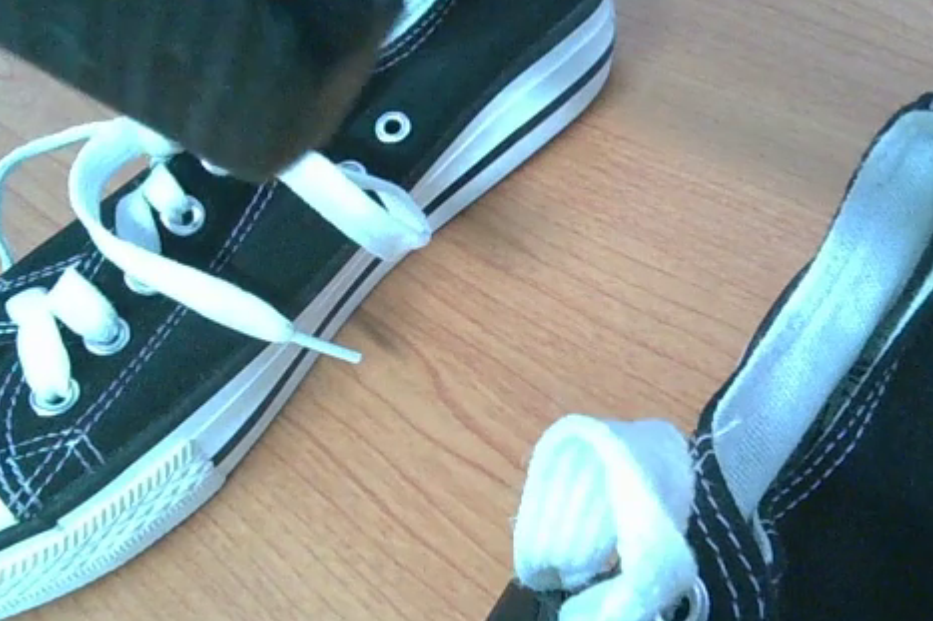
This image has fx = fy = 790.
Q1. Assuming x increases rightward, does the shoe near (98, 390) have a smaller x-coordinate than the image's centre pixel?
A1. yes

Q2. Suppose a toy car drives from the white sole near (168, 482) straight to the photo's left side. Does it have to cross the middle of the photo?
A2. no

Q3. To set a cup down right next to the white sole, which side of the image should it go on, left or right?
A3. left

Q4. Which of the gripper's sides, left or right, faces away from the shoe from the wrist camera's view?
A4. right

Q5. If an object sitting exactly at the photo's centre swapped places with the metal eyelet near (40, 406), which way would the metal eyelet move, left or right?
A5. right

